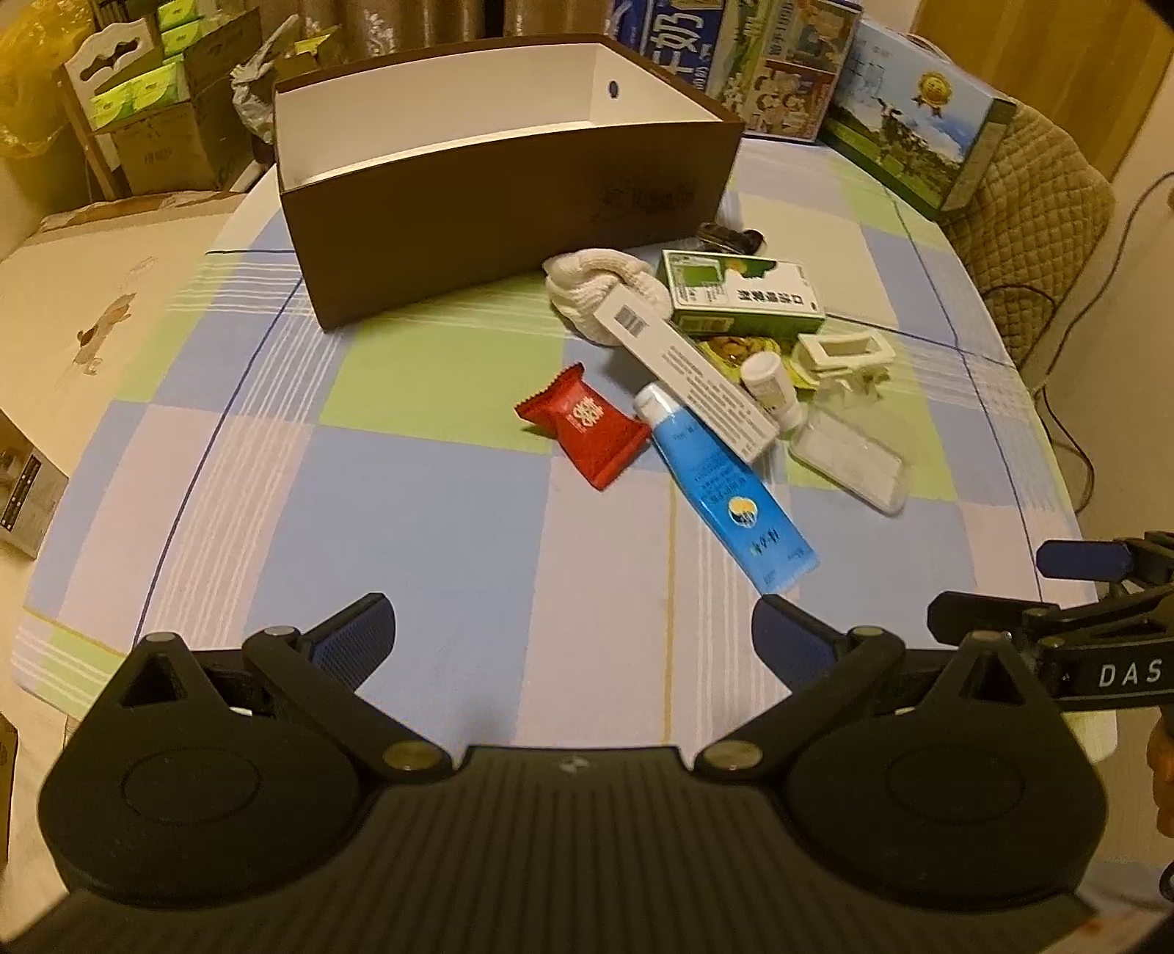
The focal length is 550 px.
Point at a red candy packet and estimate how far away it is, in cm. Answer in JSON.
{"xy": [584, 426], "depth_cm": 30.6}
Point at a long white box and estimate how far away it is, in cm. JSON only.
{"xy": [687, 368], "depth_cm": 30.1}
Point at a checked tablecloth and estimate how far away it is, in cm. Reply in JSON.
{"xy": [441, 514], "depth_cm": 29.2}
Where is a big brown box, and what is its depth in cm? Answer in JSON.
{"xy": [507, 184], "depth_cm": 32.4}
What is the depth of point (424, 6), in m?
1.128
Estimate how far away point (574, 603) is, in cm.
27.3
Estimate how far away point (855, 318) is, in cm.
42.3
